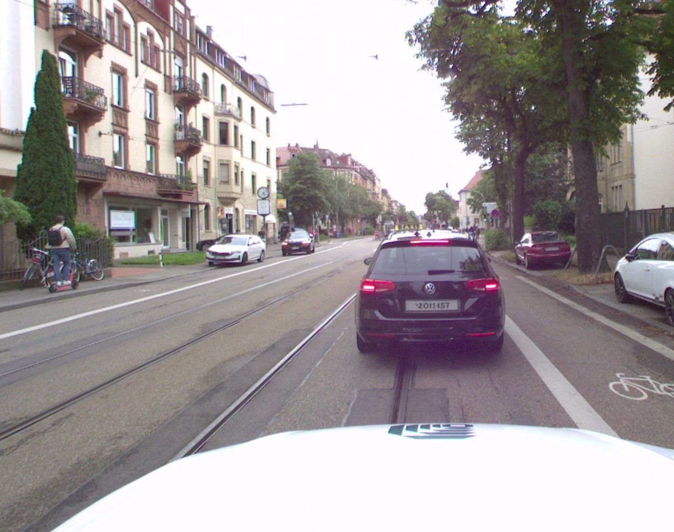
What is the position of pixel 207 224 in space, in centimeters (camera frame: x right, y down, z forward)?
(-993, -340, 4398)

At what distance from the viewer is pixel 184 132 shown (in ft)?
130

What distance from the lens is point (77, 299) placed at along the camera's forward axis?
14616mm

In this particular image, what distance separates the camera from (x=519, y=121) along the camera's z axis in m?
22.8

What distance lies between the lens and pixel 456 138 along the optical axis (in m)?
35.2

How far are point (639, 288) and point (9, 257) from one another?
2471cm

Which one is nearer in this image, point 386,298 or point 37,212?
point 386,298

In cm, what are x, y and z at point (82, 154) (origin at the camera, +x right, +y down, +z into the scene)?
(-1254, -567, 2864)

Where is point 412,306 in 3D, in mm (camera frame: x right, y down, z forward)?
(848, 434, 5621)

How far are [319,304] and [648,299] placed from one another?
6.27 metres

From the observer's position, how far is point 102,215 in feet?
99.3

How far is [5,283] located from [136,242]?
2415cm

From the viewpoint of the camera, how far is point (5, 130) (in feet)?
78.1

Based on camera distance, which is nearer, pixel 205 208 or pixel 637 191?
pixel 637 191

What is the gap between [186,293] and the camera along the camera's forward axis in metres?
14.6

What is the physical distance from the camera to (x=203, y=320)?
973 centimetres

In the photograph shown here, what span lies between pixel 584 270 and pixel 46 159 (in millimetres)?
16842

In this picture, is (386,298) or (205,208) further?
(205,208)

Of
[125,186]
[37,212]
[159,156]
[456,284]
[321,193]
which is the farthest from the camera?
[321,193]

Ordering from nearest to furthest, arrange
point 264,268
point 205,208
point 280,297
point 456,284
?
1. point 456,284
2. point 280,297
3. point 264,268
4. point 205,208

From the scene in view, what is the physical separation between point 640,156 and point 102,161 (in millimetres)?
34289

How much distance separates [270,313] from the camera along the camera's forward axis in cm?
1018

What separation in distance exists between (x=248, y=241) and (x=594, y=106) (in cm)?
1821
